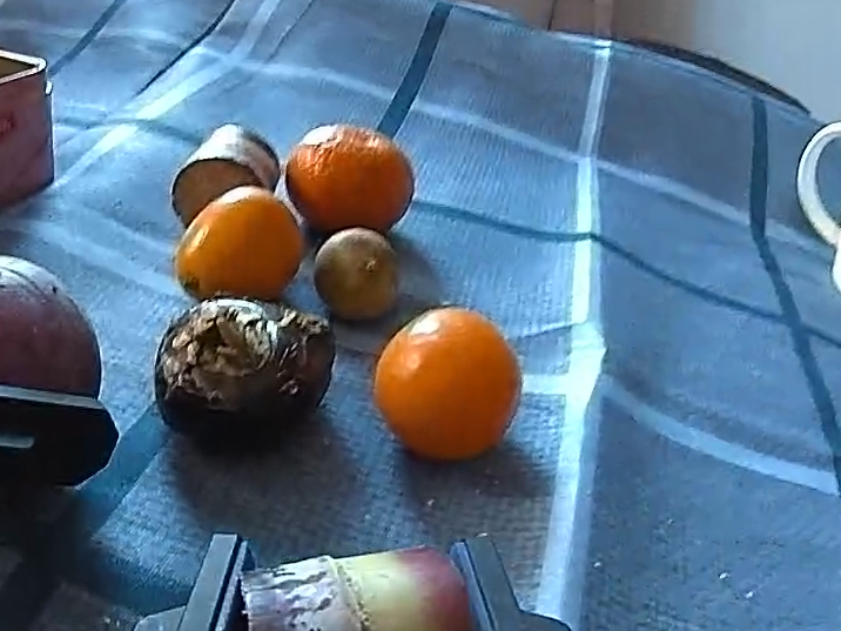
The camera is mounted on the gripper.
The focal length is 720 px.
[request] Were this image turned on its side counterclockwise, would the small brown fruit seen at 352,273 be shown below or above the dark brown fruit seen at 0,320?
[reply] Above.
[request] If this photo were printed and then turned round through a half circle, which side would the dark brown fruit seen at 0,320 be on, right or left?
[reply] Right.
